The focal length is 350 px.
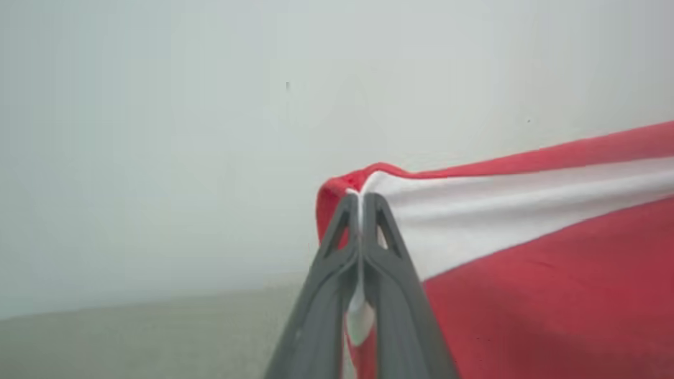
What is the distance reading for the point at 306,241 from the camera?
635 mm

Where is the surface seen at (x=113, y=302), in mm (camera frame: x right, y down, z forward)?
(-367, 186, 579)

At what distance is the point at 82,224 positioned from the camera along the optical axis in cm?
54.2

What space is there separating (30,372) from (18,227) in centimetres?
29.9

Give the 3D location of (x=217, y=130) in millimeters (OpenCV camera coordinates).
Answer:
(-186, -92, 558)

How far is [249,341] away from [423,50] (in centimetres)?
51.7

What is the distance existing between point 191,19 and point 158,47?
6.3cm

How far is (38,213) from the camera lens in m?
0.524

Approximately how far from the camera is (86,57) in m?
0.495

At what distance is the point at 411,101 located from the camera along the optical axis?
0.613m

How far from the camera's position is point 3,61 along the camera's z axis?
0.474 metres

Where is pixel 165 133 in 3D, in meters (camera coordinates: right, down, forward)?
(-0.260, -0.085, 0.542)

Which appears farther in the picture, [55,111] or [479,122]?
[479,122]

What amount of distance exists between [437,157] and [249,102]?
34.8 cm

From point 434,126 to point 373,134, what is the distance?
11.7 cm

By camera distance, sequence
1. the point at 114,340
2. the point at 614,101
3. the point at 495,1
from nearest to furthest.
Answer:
the point at 114,340 < the point at 495,1 < the point at 614,101

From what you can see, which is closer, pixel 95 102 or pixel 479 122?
pixel 95 102

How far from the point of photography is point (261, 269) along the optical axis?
0.629 m

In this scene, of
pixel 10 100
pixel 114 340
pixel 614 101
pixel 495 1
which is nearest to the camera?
pixel 114 340

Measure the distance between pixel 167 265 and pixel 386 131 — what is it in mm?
436

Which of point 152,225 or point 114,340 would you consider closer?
point 114,340

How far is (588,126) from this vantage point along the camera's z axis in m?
0.713

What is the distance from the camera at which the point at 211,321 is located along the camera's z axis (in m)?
0.386
